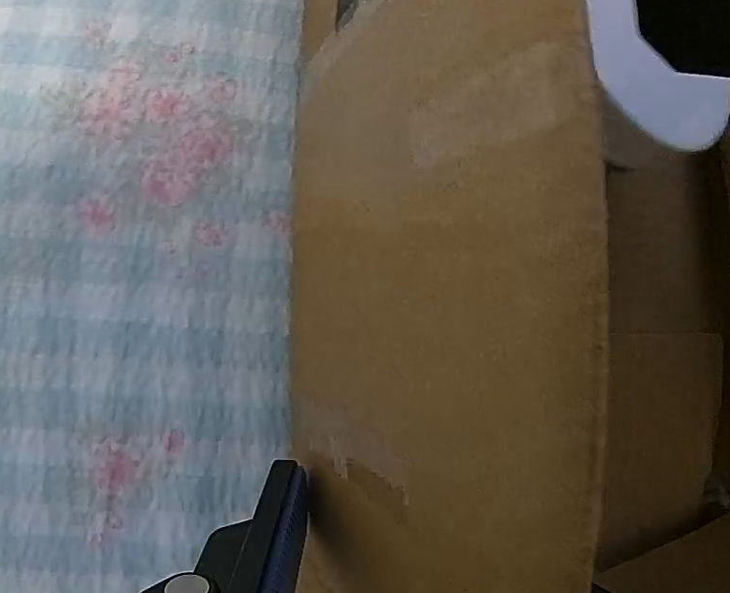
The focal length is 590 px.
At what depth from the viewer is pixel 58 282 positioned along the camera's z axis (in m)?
0.129

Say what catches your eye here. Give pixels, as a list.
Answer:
- white lid (628, 52)

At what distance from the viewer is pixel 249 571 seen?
0.260 feet

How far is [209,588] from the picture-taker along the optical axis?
2.77 inches

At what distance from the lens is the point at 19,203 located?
127mm

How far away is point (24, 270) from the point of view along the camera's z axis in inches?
4.95
